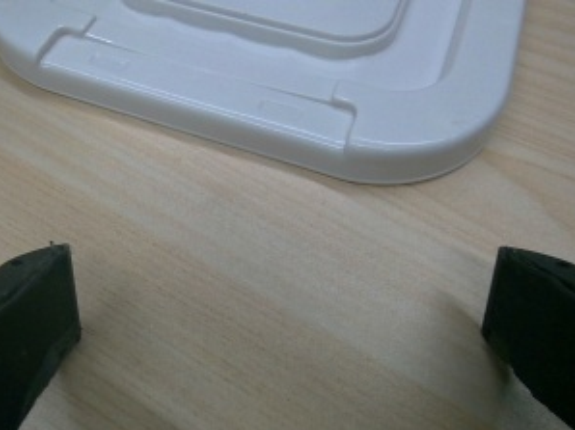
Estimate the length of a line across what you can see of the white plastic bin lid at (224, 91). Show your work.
Real span ≈ 13.1 cm
Endpoints: (54, 91), (506, 91)
Span in pixels = 506 - 54 = 452 px
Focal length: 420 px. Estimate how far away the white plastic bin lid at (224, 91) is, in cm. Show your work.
Depth = focal length * real span / span in pixels = 420 * 13.1 / 452 = 12.2 cm
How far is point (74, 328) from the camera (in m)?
0.09
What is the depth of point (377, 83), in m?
0.12
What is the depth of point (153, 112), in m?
0.12
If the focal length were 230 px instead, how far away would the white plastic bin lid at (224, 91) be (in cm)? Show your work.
Depth = focal length * real span / span in pixels = 230 * 13.1 / 452 = 6.7 cm
